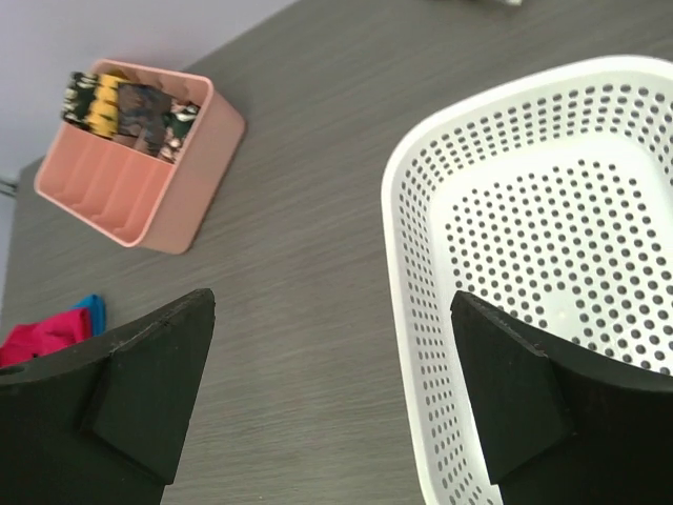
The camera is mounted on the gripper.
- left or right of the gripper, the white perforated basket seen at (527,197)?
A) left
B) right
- B
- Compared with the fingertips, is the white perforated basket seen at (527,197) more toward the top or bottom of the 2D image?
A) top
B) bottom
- A
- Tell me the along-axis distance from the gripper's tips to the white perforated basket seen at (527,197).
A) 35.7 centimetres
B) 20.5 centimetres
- B
